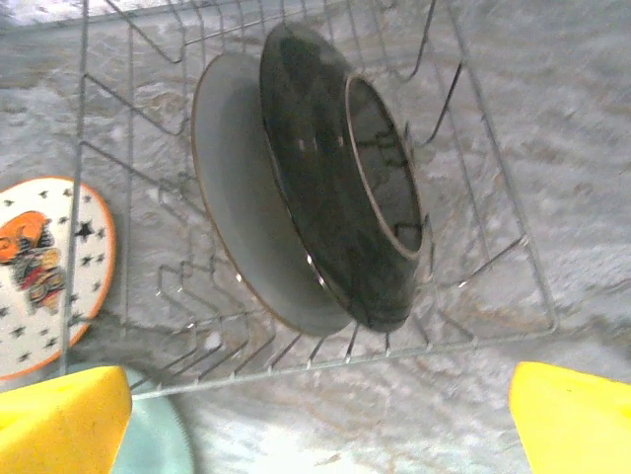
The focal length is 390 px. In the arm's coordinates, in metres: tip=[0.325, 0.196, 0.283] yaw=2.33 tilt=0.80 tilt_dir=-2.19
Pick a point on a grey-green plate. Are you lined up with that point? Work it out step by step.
Grey-green plate: at (233, 227)
Spot straight below the gripper: (379, 375)
Gap right in the image: about -0.060 m
Gap up in the image: about 0.075 m
Image right, in the arm's axes = (cos(yaw), sin(yaw)) = (cos(2.33), sin(2.33)) = (-0.688, 0.725)
Image up, in the arm's axes = (-sin(yaw), cos(yaw)) = (-0.725, -0.688)
Move = gap right * image right + gap up * image up = -0.060 * (-0.688, 0.725) + 0.075 * (-0.725, -0.688) = (-0.013, -0.095) m
New position = tip + move = (0.325, 0.196) + (-0.013, -0.095) = (0.312, 0.101) m
Length of the move = sqrt((-0.013)^2 + (-0.095)^2) = 0.096 m
Lined up (within 0.02 m)? 0.096 >= 0.02, so no
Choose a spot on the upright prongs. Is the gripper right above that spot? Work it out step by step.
Upright prongs: at (288, 350)
Spot straight below the gripper: (379, 375)
Gap right in the image: about -0.082 m
Gap up in the image: about 0.024 m
Image right, in the arm's axes = (cos(yaw), sin(yaw)) = (cos(2.33), sin(2.33)) = (-0.688, 0.725)
Image up, in the arm's axes = (-sin(yaw), cos(yaw)) = (-0.725, -0.688)
Move = gap right * image right + gap up * image up = -0.082 * (-0.688, 0.725) + 0.024 * (-0.725, -0.688) = (0.039, -0.076) m
New position = tip + move = (0.325, 0.196) + (0.039, -0.076) = (0.364, 0.120) m
Length of the move = sqrt(0.039^2 + (-0.076)^2) = 0.085 m
Lined up (within 0.02 m)? 0.085 >= 0.02, so no
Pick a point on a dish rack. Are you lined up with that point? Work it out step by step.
Dish rack: at (473, 286)
Spot straight below the gripper: (379, 375)
Gap right in the image: about 0.089 m
Gap up in the image: about 0.074 m
Image right, in the arm's axes = (cos(yaw), sin(yaw)) = (cos(2.33), sin(2.33)) = (-0.688, 0.725)
Image up, in the arm's axes = (-sin(yaw), cos(yaw)) = (-0.725, -0.688)
Move = gap right * image right + gap up * image up = 0.089 * (-0.688, 0.725) + 0.074 * (-0.725, -0.688) = (-0.115, 0.014) m
New position = tip + move = (0.325, 0.196) + (-0.115, 0.014) = (0.210, 0.210) m
Length of the move = sqrt((-0.115)^2 + 0.014^2) = 0.116 m
Lined up (within 0.02 m)? 0.116 >= 0.02, so no
